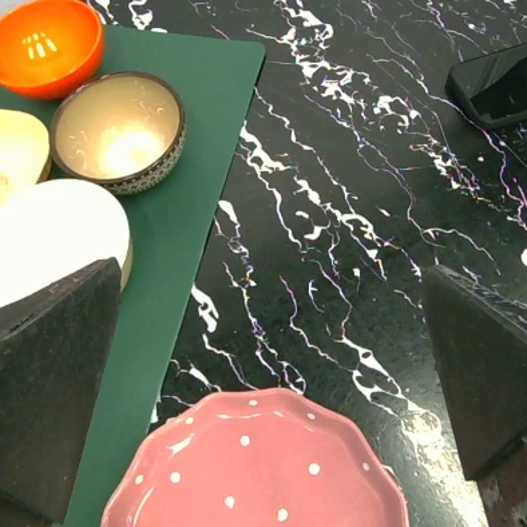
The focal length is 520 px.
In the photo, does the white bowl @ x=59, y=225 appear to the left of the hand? Yes
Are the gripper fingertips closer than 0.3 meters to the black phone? No
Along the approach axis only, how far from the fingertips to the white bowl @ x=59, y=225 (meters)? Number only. 0.172
